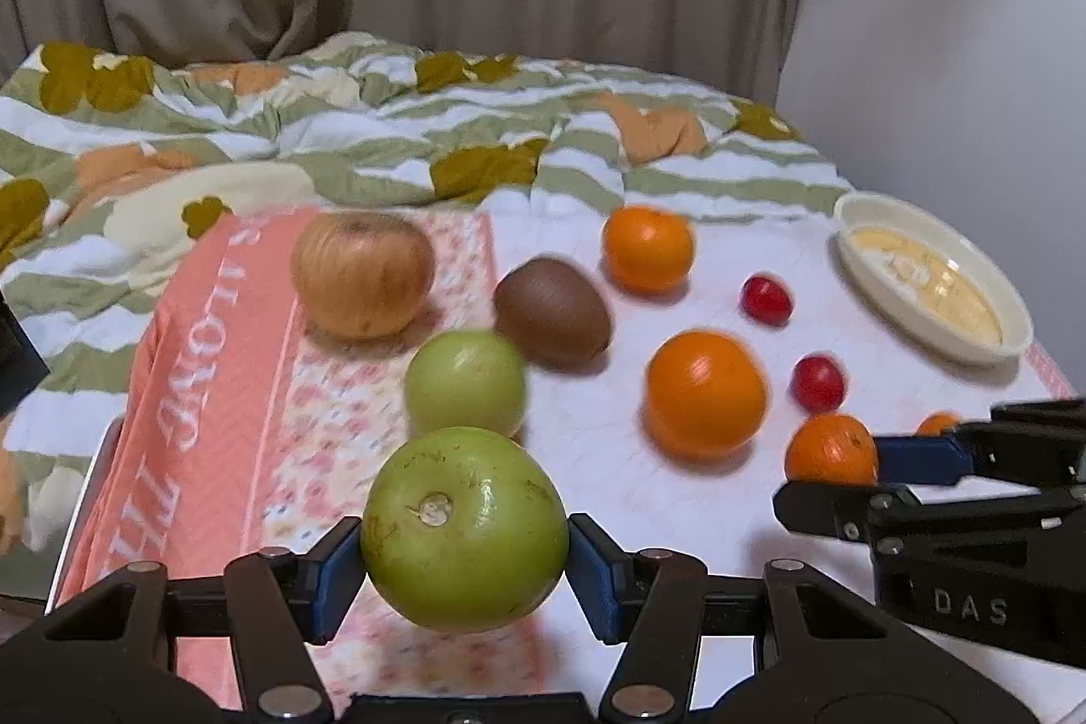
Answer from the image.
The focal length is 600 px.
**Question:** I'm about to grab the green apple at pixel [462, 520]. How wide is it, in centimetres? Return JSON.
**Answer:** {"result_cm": 4.7}

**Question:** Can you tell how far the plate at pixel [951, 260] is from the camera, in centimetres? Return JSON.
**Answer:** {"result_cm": 40.4}

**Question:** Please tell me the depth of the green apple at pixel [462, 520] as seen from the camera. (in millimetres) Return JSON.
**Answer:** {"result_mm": 126}

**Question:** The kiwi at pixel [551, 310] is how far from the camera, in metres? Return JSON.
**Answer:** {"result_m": 0.285}

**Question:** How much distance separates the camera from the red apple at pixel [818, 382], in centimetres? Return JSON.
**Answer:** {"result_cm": 27.7}

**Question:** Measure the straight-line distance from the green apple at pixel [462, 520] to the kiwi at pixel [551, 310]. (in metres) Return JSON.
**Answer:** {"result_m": 0.177}

